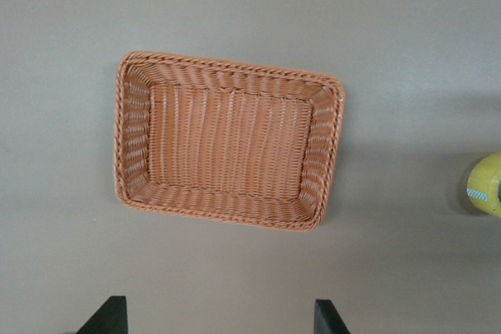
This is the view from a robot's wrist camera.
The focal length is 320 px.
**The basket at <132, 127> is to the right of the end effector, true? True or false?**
false

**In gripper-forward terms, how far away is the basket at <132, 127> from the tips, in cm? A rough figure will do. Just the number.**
37

